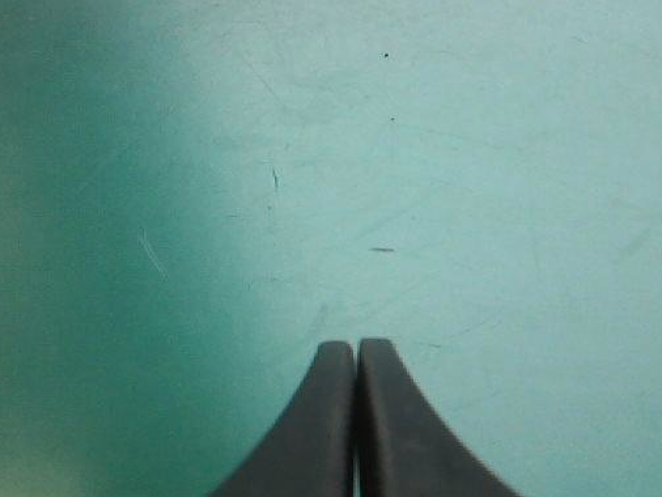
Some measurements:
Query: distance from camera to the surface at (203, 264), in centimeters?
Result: 23.7 centimeters
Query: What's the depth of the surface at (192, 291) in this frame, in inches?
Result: 9.2 inches
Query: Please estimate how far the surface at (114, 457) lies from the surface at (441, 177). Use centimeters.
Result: 15.1 centimeters
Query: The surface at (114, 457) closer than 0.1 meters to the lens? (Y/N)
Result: N
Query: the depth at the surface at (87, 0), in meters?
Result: 0.273 meters
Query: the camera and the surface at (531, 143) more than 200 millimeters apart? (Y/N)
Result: Y
